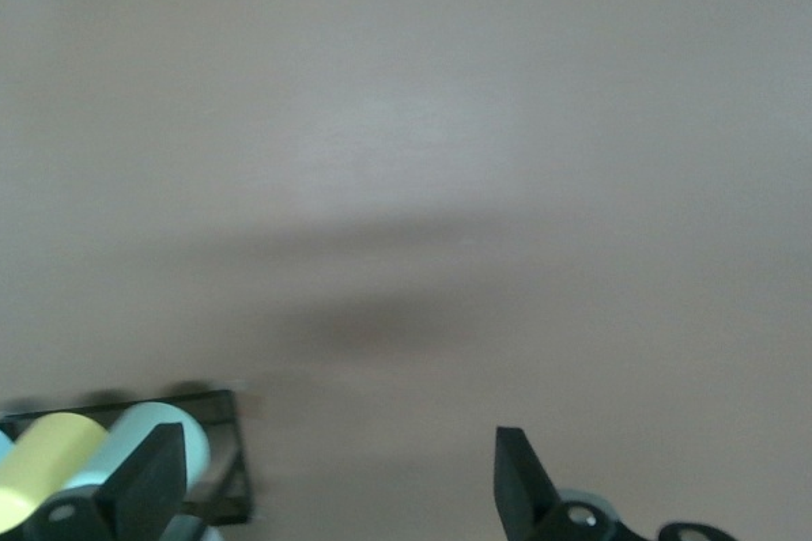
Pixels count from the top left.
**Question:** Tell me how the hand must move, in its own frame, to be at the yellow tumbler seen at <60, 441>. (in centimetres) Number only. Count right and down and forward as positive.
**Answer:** -22.5, 11.0, 21.5

